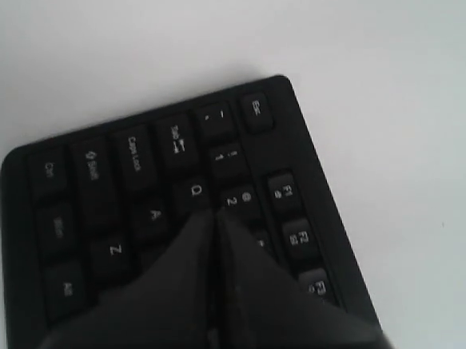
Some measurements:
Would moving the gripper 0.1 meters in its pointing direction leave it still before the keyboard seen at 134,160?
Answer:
no
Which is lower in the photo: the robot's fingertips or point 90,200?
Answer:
The robot's fingertips are lower in the photo.
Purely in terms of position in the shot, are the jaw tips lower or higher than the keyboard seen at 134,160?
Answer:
In the shot, the jaw tips appear lower than the keyboard seen at 134,160.
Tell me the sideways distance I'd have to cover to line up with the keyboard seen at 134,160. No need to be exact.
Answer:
About 3 centimeters left.
